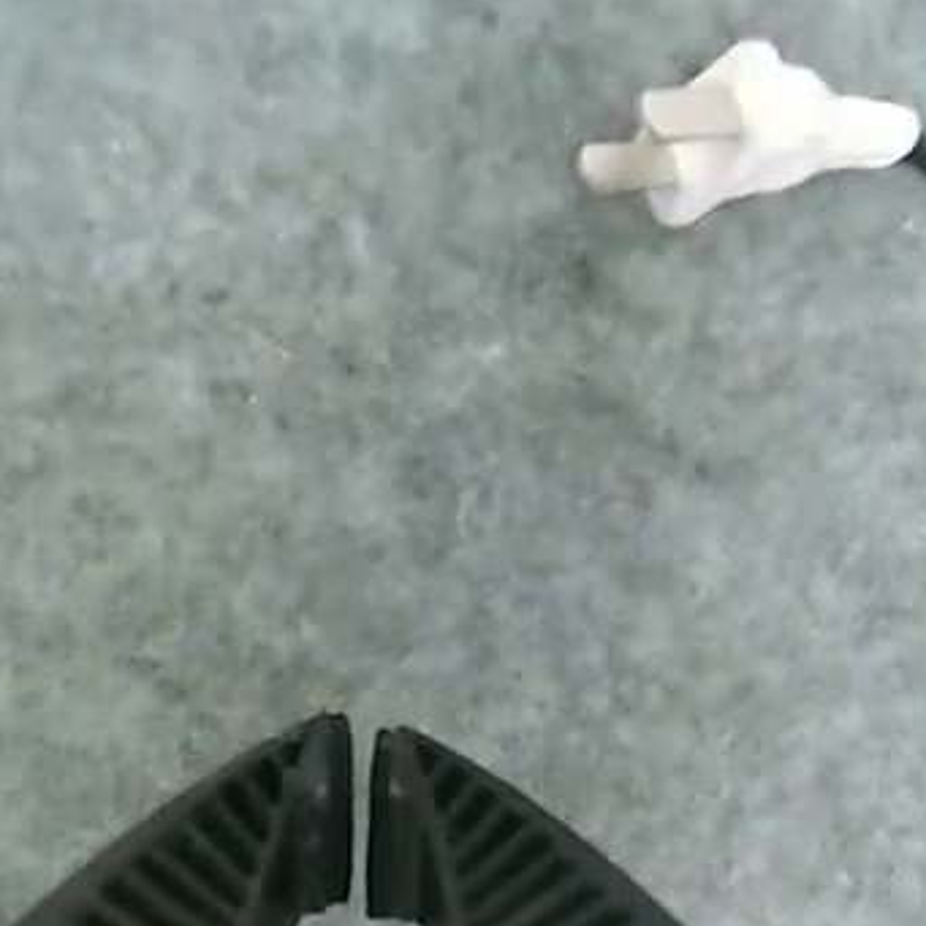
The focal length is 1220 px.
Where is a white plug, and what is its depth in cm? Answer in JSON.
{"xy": [756, 123], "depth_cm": 15.0}
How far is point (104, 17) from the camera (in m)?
0.145
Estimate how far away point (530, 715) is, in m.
0.155
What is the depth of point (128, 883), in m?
0.100
